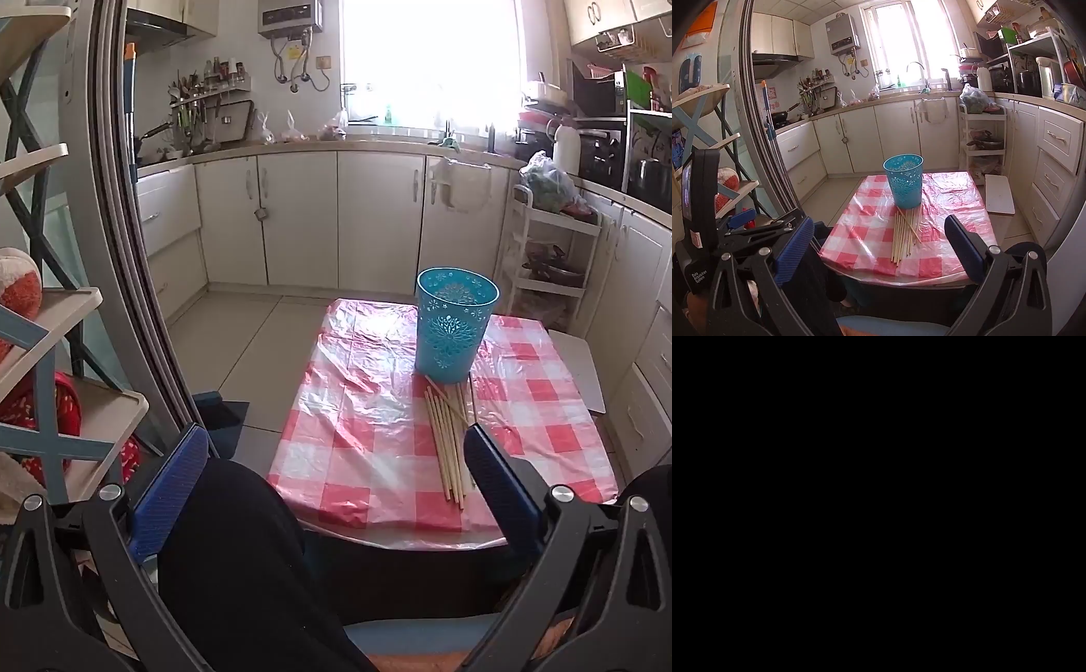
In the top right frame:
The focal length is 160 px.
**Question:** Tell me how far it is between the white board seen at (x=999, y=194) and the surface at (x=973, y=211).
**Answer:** 16.9 in

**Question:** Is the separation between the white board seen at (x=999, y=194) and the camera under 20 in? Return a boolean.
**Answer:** False

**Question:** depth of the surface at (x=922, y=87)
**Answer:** Roughly 65.0 in.

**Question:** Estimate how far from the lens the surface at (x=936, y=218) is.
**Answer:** Roughly 18.4 in from the viewpoint.

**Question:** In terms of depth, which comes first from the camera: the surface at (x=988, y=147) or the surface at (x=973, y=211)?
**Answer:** The surface at (x=973, y=211) is closer.

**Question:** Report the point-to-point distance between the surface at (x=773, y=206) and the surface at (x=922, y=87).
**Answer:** I'd say 73.2 in.

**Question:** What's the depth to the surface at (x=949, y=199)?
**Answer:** Approximately 21.0 in.

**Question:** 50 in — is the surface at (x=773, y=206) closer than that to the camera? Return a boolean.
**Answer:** True

